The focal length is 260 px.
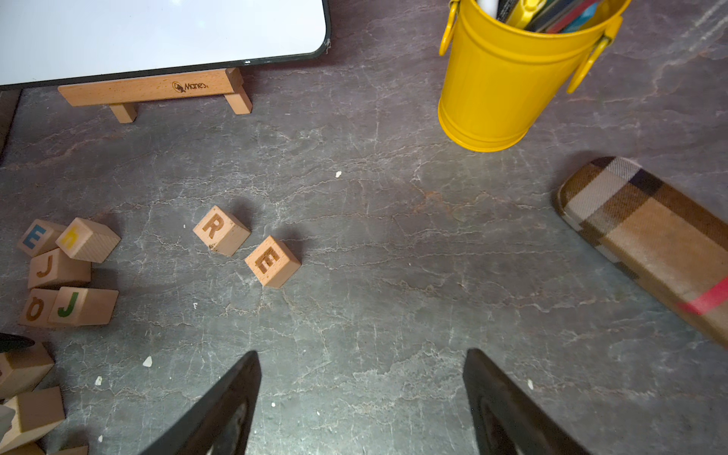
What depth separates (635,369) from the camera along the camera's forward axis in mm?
189

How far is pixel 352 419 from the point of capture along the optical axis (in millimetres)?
202

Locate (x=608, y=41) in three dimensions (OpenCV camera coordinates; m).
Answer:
(0.158, -0.106, 0.161)

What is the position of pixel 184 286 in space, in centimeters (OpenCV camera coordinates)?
(-17.1, 5.9, 25.1)

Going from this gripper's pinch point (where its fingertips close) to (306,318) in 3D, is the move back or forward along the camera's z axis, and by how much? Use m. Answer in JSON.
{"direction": "forward", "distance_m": 0.134}

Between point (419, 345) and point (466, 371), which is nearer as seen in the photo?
point (466, 371)

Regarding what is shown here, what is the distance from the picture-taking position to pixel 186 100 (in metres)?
0.322

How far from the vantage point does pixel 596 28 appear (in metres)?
0.145

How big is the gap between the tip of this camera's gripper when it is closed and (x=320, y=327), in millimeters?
139

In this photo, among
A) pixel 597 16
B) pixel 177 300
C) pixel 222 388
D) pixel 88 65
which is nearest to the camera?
pixel 222 388

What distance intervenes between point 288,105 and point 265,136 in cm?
4.4

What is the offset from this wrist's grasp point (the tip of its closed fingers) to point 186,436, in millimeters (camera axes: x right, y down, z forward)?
(-41, -4, -35)

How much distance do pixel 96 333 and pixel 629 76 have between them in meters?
0.579

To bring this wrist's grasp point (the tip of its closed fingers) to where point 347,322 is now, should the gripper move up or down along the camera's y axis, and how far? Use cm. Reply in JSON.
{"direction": "down", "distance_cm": 3.1}

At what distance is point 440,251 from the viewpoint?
0.759 ft

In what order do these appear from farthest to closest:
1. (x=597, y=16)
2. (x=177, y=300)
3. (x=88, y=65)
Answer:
(x=88, y=65), (x=177, y=300), (x=597, y=16)

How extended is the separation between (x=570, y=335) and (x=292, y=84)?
360 mm

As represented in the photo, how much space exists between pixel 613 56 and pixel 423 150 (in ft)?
0.721

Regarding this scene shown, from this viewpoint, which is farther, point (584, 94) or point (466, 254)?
point (584, 94)

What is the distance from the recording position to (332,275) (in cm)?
23.7

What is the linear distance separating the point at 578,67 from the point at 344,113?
7.97 inches

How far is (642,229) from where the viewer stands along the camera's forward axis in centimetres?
18.4

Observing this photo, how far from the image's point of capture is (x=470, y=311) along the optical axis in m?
0.214

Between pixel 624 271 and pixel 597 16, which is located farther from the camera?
pixel 624 271

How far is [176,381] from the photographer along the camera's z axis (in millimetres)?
226

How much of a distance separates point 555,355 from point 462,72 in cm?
21.7

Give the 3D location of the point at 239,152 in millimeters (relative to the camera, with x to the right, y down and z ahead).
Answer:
(-135, -74, 290)
